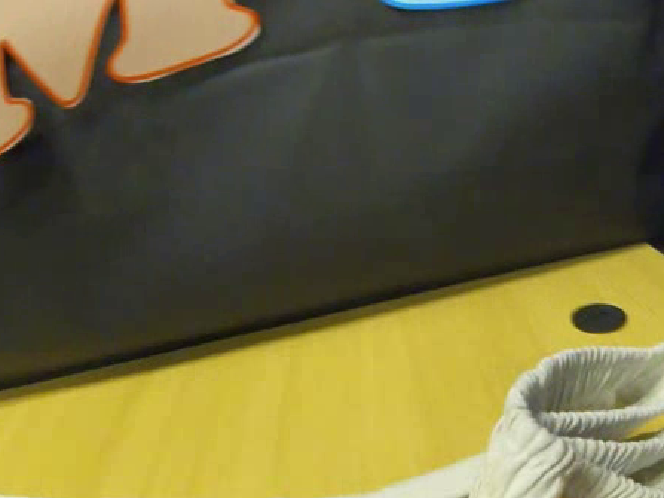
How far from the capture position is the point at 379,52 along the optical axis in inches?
18.20

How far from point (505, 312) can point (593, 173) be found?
0.240 metres

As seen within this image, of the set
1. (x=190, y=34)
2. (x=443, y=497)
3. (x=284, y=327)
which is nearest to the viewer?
(x=443, y=497)

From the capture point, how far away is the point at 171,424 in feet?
1.538

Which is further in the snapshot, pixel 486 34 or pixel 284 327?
pixel 284 327

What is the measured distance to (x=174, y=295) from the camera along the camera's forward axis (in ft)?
1.806

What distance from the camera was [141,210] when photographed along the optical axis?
1.648 feet

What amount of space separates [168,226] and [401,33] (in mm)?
334

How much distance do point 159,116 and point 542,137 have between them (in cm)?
42.9

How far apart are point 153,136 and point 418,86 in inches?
11.10

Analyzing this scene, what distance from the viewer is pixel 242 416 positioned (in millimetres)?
455

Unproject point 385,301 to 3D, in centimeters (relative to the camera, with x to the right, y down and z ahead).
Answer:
(6.9, 7.6, 61.0)

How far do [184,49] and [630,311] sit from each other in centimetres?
57.3

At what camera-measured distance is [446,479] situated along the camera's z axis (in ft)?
0.951

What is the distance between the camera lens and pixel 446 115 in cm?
49.3

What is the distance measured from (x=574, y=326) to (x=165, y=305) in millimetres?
473

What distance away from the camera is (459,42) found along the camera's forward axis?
18.36 inches

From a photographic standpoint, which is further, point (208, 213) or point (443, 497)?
point (208, 213)

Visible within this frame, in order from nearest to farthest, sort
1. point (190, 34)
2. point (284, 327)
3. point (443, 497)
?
point (443, 497), point (190, 34), point (284, 327)

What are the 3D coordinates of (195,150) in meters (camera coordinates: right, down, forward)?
(-0.149, -0.116, 0.480)

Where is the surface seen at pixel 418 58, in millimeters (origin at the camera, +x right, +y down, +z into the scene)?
(75, -231, 470)

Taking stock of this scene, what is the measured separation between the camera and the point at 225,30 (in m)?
0.438
